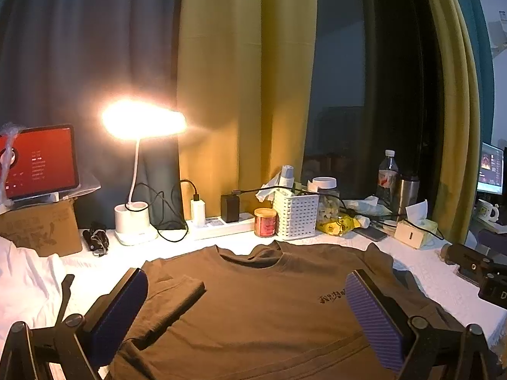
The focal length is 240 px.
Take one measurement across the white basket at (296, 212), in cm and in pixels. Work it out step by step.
Physical size: about 10.2 cm
Opposite edges: (277, 213), (316, 218)
Size in the image = sqrt((316 - 277)^2 + (218 - 213)^2) = 39 px
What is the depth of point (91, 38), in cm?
33.4
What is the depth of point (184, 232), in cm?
59.9
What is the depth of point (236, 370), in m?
0.233
